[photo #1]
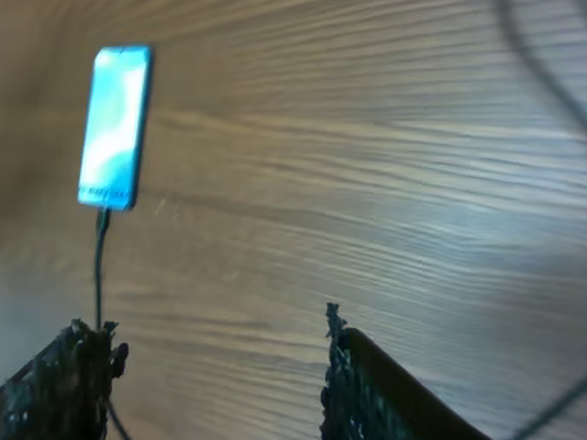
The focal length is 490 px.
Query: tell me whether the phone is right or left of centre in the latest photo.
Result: Left
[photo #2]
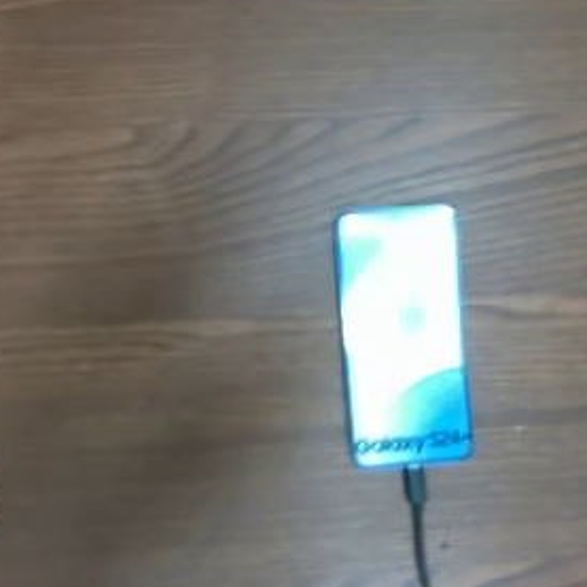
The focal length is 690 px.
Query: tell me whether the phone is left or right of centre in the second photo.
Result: Right
